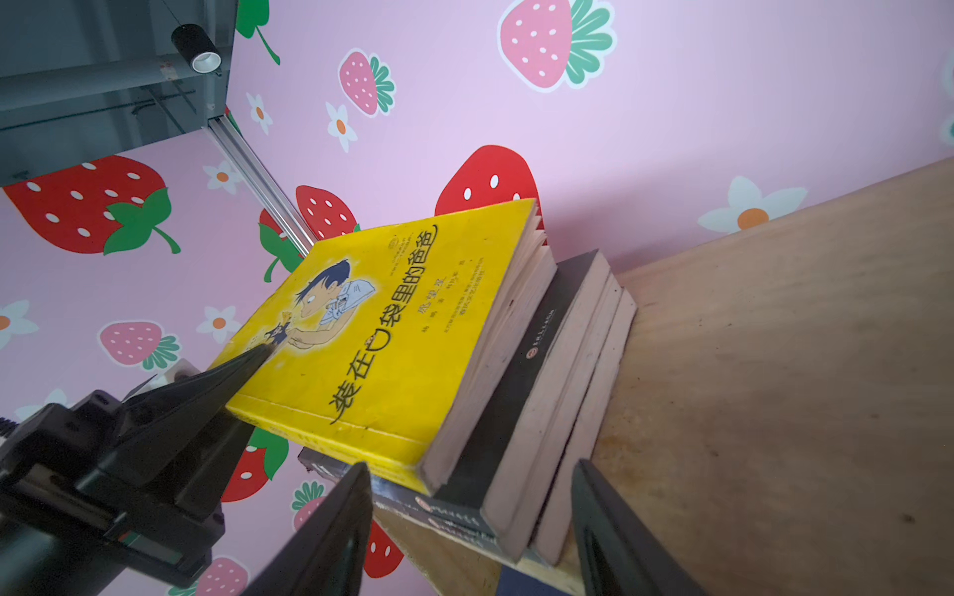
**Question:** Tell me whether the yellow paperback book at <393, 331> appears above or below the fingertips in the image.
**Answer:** Above.

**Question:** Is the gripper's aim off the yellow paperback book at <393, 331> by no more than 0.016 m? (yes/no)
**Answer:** No.

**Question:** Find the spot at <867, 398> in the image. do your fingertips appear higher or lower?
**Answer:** Lower.

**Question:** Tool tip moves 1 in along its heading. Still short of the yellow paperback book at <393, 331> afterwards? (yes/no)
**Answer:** Yes.

